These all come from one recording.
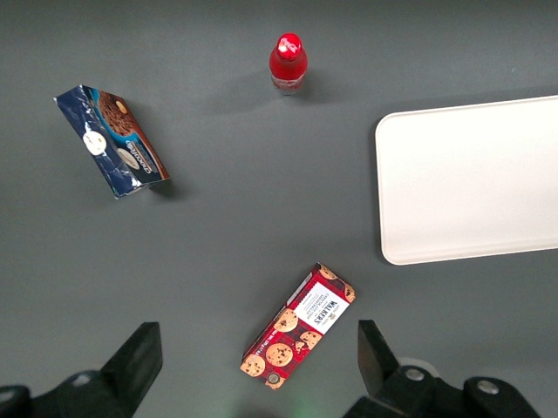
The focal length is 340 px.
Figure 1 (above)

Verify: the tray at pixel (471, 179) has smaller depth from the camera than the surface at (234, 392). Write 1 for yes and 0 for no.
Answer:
1
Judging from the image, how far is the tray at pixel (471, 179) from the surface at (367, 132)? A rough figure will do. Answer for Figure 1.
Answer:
~7in.
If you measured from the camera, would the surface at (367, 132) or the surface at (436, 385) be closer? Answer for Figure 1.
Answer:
The surface at (436, 385).
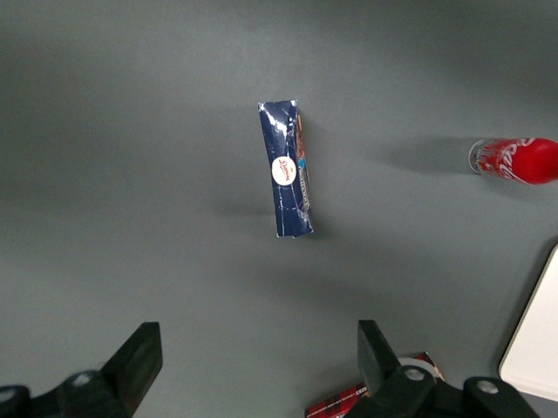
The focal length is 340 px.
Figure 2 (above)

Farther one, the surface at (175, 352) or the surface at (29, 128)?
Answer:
The surface at (175, 352).
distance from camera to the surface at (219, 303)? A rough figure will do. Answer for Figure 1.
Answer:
~22in.
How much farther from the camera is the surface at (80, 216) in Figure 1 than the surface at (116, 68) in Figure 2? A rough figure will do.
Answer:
3in.
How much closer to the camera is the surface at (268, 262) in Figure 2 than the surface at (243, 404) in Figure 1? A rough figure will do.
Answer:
4in.
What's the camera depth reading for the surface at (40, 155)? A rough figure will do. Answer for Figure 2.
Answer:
~20in.
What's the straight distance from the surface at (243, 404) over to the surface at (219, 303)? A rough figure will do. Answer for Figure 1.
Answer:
~8in.
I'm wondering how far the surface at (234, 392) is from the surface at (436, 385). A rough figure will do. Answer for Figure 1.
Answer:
~23in.
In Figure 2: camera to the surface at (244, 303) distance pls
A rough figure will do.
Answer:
~21in.
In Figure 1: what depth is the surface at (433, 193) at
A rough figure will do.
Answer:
~21in.
